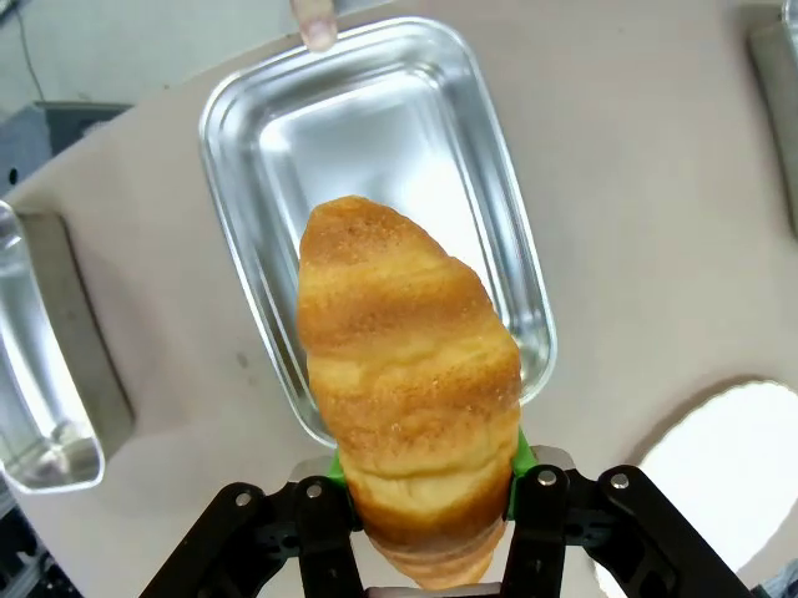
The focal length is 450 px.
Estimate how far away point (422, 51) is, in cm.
19.3
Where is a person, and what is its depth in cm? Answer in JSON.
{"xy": [316, 24], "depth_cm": 16.4}
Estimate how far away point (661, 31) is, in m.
0.217
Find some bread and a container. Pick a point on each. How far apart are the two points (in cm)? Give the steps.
Bread: at (409, 395), depth ≈ 9.9 cm
Container: at (245, 111), depth ≈ 19.6 cm
Difference across the image ≈ 13.7 cm
Depth difference = 19.6 − 9.9 = 9.7 cm
Total distance = √(difference across the image² + depth difference²) = √(13.7² + 9.7²) = 16.8 cm
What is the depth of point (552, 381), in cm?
26.5
